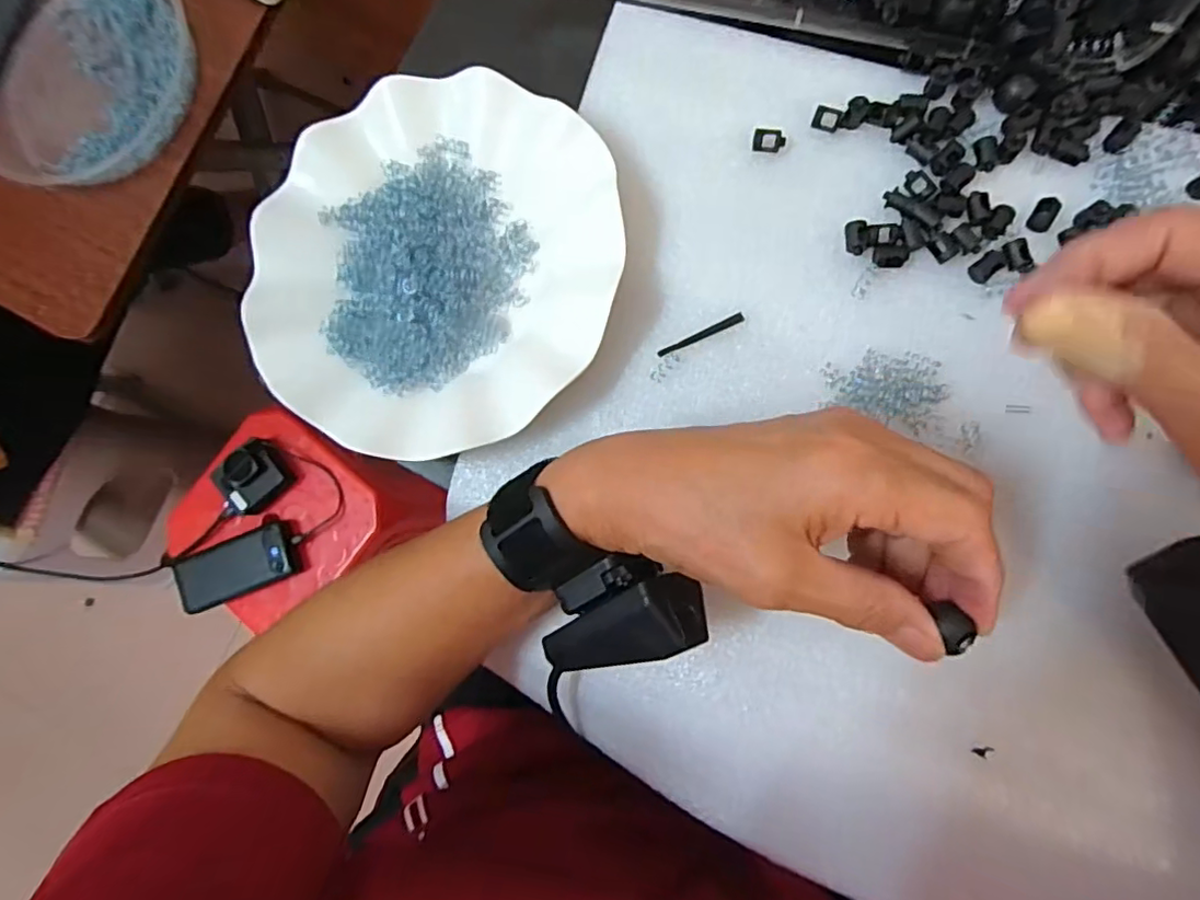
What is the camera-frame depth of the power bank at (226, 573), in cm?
79.2
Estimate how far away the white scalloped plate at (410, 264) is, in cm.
30.5
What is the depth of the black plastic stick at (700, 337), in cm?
29.6
